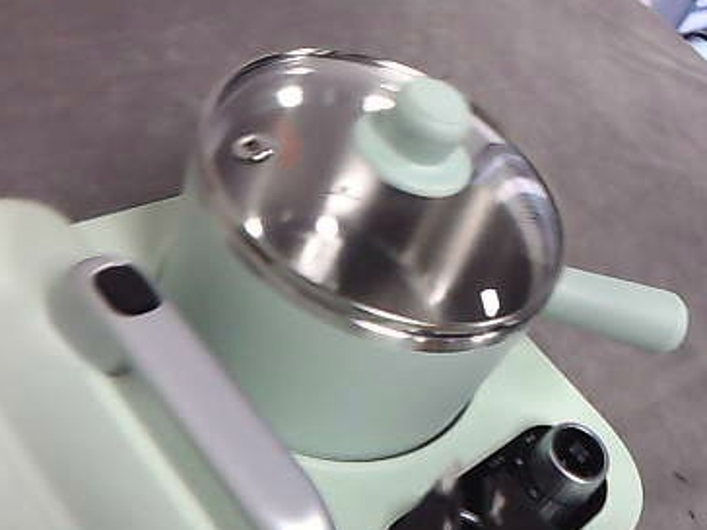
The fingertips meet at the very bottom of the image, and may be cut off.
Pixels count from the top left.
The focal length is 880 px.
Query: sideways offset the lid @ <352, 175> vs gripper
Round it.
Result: left by 5 centimeters
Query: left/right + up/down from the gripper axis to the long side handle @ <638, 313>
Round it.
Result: right by 8 centimeters / down by 9 centimeters
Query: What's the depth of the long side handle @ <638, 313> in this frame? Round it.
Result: 42 centimeters
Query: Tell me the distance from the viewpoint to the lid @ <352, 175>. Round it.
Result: 34 centimeters
